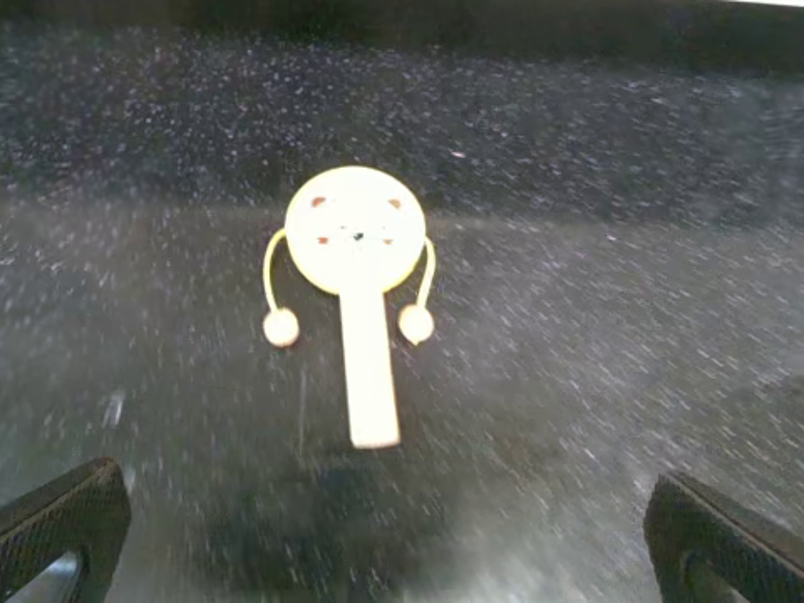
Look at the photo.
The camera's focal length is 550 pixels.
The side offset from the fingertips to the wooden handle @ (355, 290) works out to 1.2 centimetres to the left.
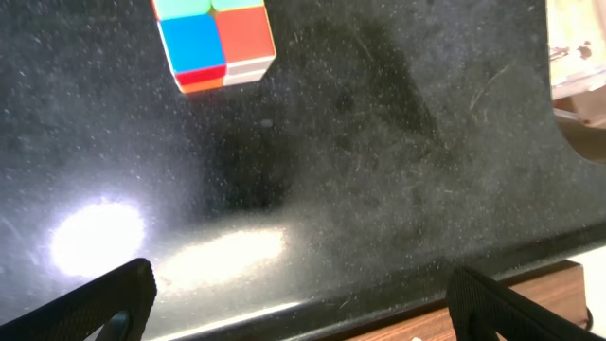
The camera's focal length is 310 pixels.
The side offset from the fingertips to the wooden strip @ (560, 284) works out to 21.1 centimetres to the right.
